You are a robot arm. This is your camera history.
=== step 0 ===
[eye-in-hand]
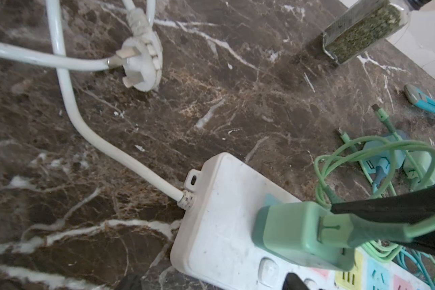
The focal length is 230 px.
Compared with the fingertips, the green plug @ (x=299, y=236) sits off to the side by 48 mm to the right.
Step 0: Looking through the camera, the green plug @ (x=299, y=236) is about 119 mm away.
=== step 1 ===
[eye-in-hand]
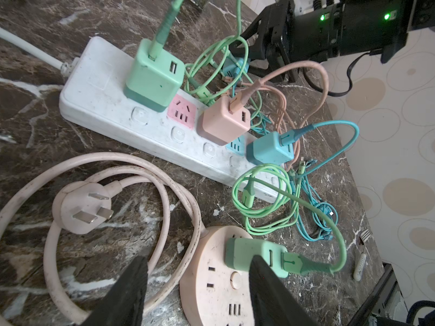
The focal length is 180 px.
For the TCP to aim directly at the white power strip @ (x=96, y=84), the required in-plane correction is 84 mm to the left and 74 mm up.
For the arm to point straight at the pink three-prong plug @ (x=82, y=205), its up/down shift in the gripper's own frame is 2 mm up.
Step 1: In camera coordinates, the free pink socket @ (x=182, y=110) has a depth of 207 mm.
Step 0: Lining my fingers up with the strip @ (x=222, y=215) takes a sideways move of 10 mm to the right.
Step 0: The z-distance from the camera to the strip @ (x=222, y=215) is 147 mm.
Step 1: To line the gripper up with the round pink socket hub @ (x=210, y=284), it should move 13 mm to the right and 81 mm down.
